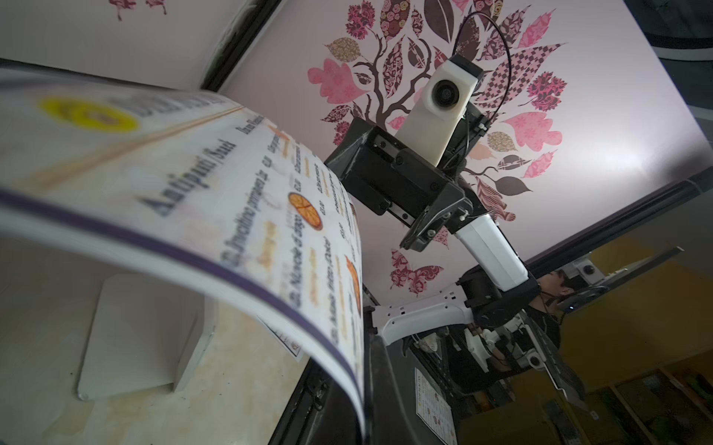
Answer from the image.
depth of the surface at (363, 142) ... 23.8 cm
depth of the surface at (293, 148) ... 13.0 cm
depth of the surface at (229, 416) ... 37.5 cm
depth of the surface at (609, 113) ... 62.1 cm
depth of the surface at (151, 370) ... 33.0 cm
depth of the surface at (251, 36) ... 72.4 cm
